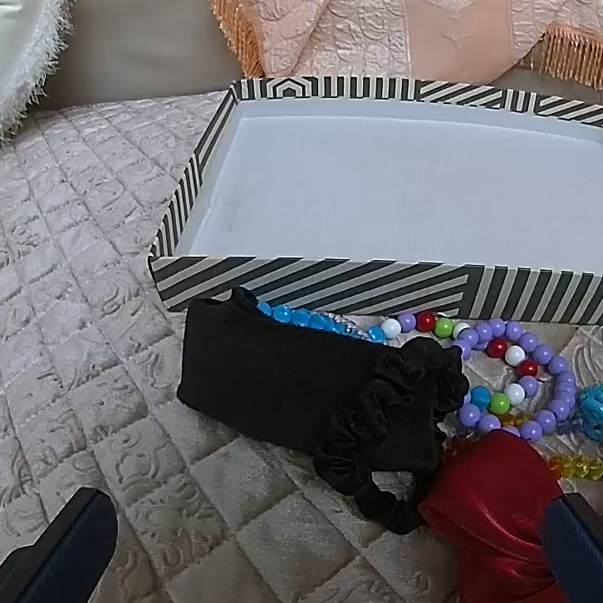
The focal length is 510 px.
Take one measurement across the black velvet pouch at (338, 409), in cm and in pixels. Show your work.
Real span: about 10.4 cm
Opposite edges: (183, 356), (441, 444)
Apparent span = sqrt((441 - 183)^2 + (444 - 356)^2) = 273 px
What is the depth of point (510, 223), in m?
0.296
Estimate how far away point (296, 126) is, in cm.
37.3
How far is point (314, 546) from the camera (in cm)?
17.5
